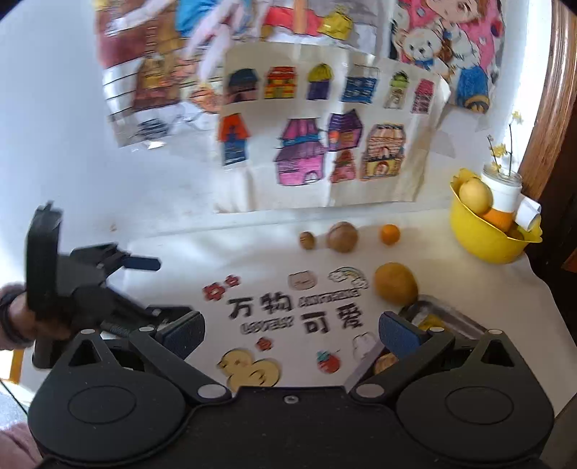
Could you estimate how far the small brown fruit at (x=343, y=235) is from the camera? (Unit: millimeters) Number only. 404
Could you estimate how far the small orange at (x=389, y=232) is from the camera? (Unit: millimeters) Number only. 426
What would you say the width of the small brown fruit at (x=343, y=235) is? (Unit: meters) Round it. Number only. 0.05
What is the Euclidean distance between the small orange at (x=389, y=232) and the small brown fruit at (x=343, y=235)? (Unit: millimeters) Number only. 87
